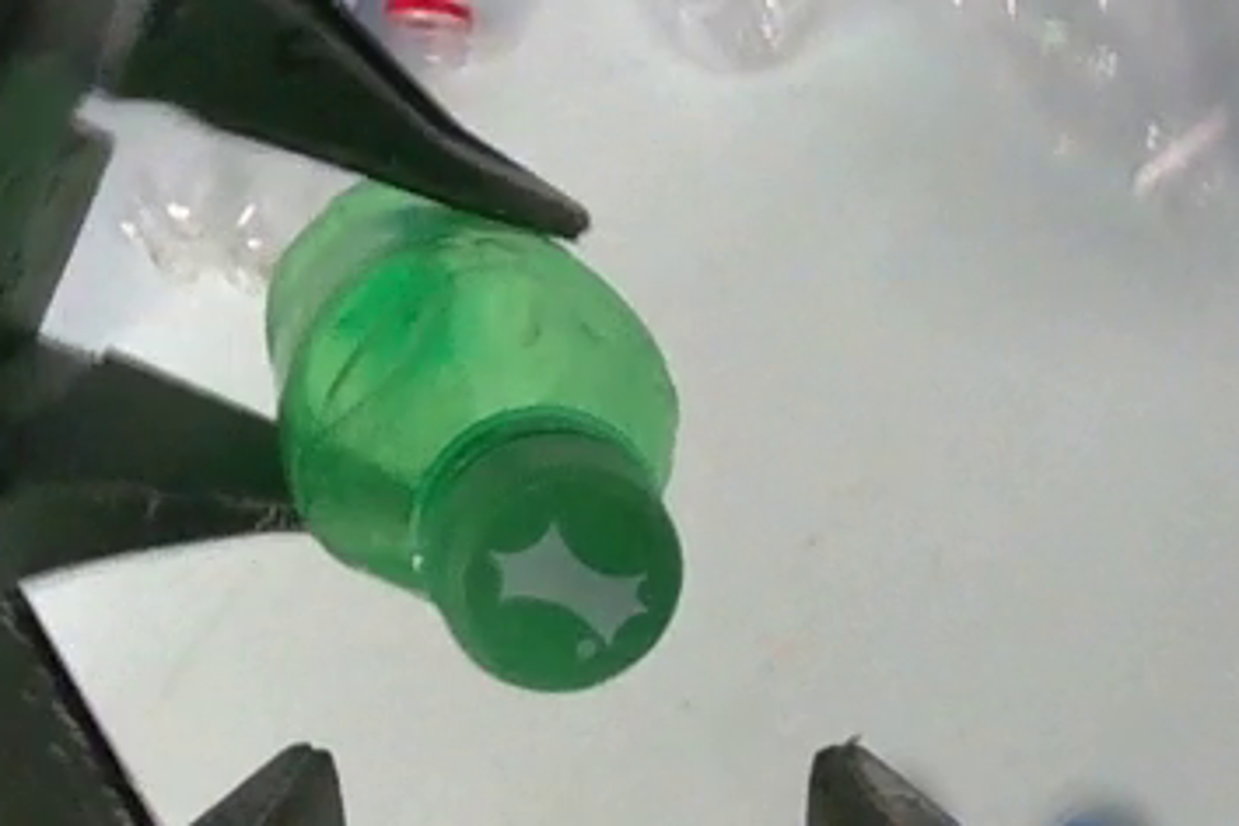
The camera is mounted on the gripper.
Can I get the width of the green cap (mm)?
About 29 mm across.

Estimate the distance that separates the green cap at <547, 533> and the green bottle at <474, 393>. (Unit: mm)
I'd say 33 mm.

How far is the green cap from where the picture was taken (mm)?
The camera is 177 mm from the green cap.

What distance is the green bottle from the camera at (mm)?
The green bottle sits about 201 mm away.

